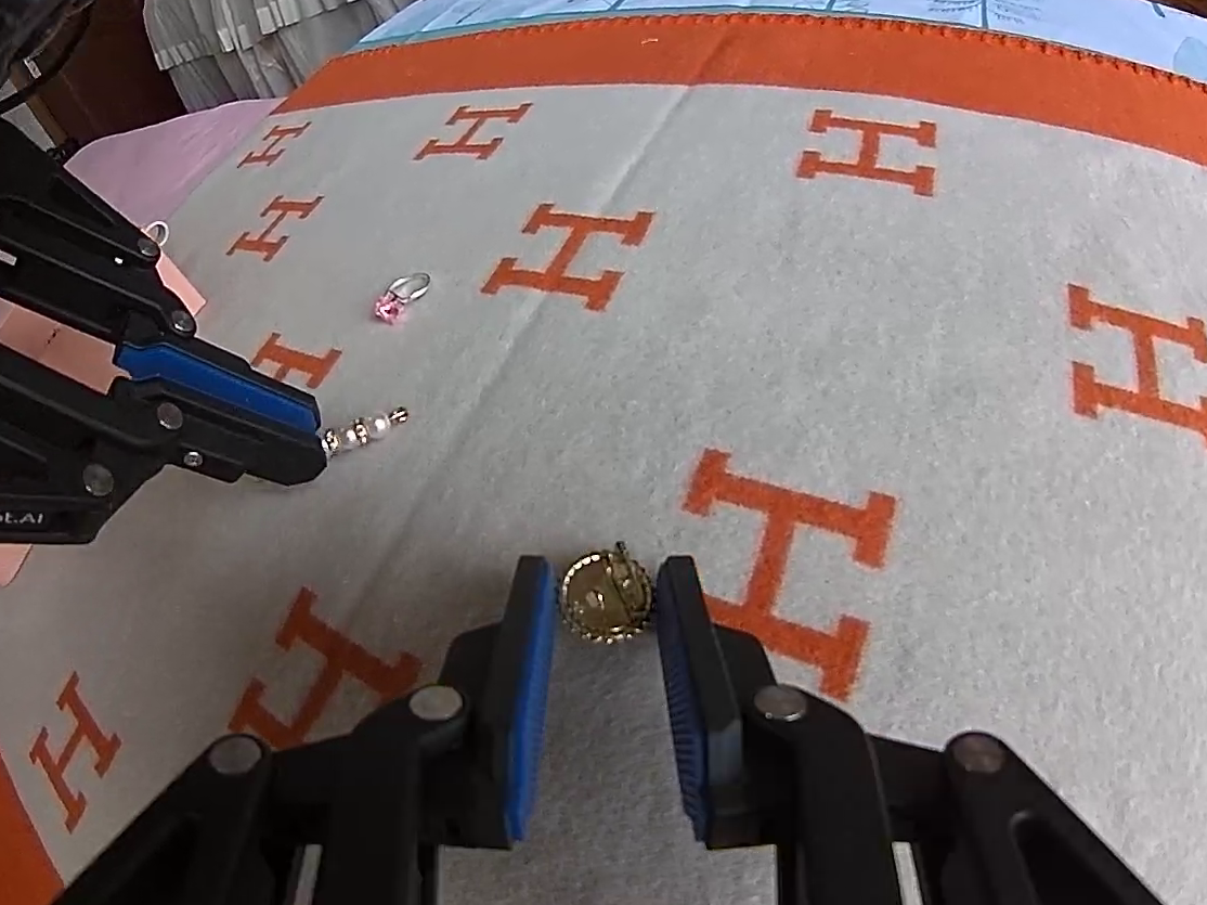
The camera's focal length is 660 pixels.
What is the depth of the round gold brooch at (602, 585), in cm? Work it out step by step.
Actual size ≈ 1.8 cm
Endpoints: (592, 551), (620, 639)
Size in pixels = √((620 − 592)² + (639 − 551)²) = 92 px
Depth = focal length × actual size / size in pixels = 660 × 1.8 / 92 = 12.9 cm
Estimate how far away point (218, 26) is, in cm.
137.7
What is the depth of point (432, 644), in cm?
13.9
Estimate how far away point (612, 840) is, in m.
0.105
